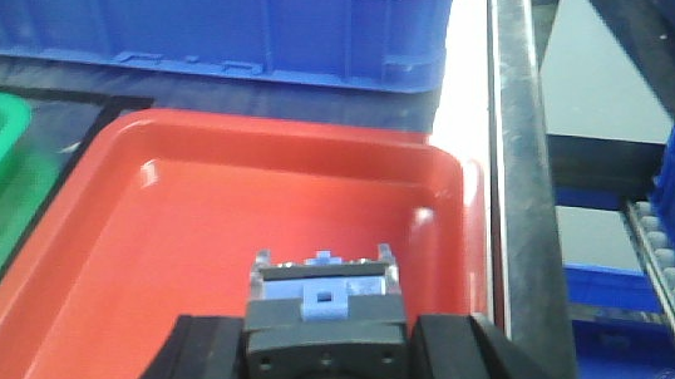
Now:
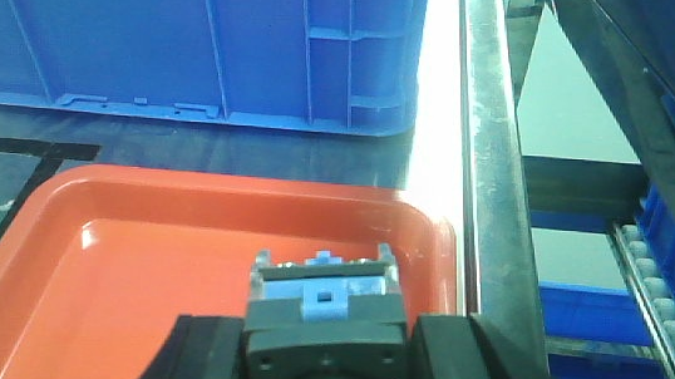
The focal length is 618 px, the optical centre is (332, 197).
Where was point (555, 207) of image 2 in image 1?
[573, 184]
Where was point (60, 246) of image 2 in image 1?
[122, 183]
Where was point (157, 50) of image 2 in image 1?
[210, 9]
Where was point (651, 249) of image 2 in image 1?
[663, 222]
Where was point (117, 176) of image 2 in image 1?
[176, 119]
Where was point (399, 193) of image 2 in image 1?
[428, 138]
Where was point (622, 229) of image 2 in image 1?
[635, 205]
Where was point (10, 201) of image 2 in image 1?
[76, 143]
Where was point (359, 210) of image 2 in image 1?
[395, 151]
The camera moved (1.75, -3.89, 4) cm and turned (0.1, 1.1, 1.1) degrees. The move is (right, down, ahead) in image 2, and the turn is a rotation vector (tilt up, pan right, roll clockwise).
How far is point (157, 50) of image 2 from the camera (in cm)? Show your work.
Same point in image 1: (210, 9)
Lens distortion: small
With the camera's turn undone = (210, 9) rotated by (-0.1, -1.1, -1.1) degrees = (194, 12)
Disparity in y = 12 − 50 = -38 px
Pixels from centre = 12 − 197 = -185 px
Depth = (focal length × move down − pixels from centre × move ahead) / disparity = (618 × (-3.89) − (-185) × 4) / (-38) = (-2404.02 − (-740)) / (-38) = -1664.02 / (-38) = 43.8 cm
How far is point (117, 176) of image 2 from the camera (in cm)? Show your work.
Same point in image 1: (176, 119)
Lens distortion: small
With the camera's turn undone = (176, 119) rotated by (-0.1, -1.1, -1.1) degrees = (162, 123)
Disparity in y = 123 − 176 = -53 px
Pixels from centre = 123 − 197 = -74 px
Depth = (focal length × move down − pixels from centre × move ahead) / disparity = (618 × (-3.89) − (-74) × 4) / (-53) = (-2404.02 − (-296)) / (-53) = -2108.02 / (-53) = 39.8 cm
